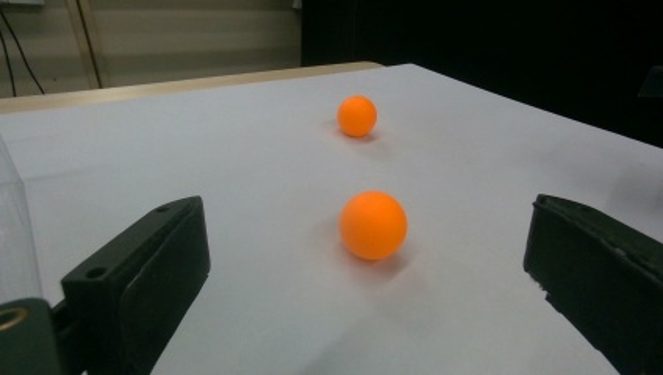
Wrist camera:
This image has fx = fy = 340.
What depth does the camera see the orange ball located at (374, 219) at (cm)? I'd say 18 cm.
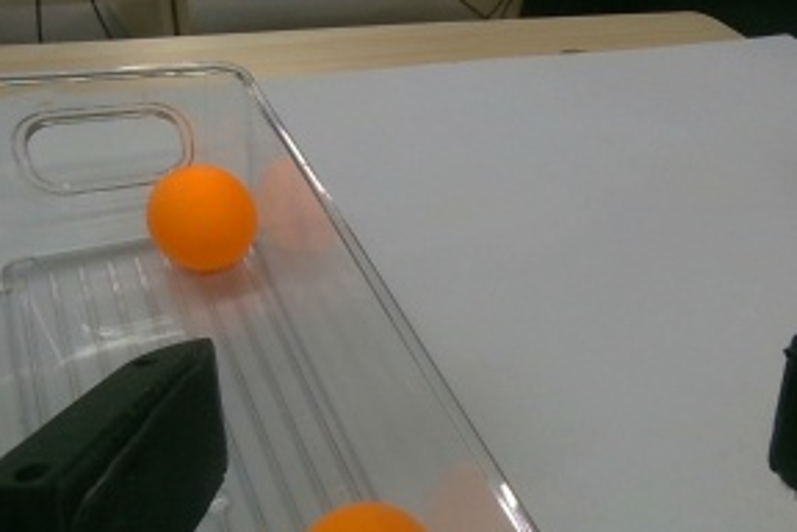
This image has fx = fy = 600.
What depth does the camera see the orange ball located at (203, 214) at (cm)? I'd say 22 cm.
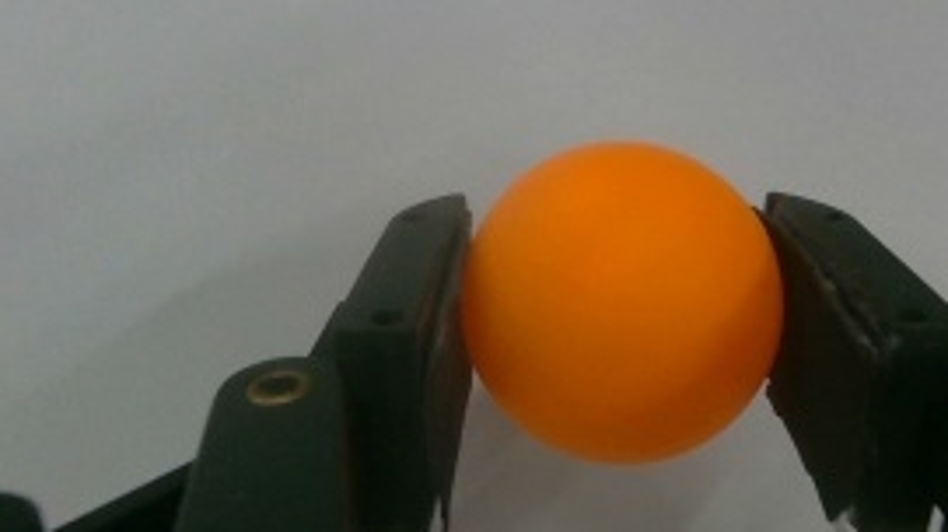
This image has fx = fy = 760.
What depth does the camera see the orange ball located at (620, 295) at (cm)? I'd say 7 cm.
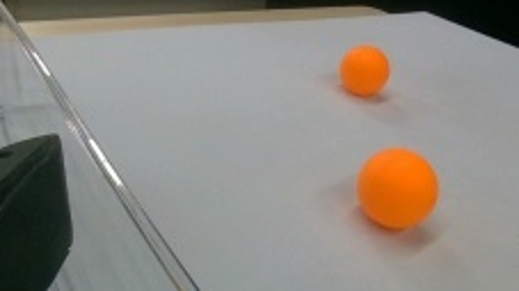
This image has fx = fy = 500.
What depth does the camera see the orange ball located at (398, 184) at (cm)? I'd say 24 cm.
